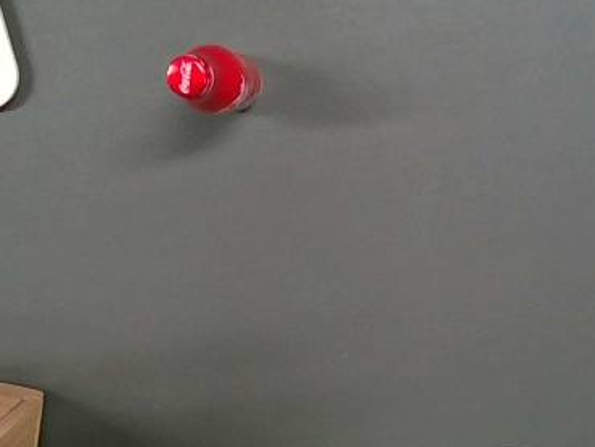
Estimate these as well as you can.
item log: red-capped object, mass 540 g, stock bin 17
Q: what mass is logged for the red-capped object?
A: 540 g
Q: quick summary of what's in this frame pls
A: A red Coca-Cola bottle on a plain dark grey surface, with a white rounded object cut off at the upper left edge and a brown wooden-looking item in the bottom left corner.
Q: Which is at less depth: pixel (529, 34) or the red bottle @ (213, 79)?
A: the red bottle @ (213, 79)
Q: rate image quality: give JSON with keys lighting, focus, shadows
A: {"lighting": "dim, a bit uneven", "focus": "slightly soft", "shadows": "soft"}
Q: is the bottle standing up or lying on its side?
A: It looks like it's standing upright, seen from above at an angle.
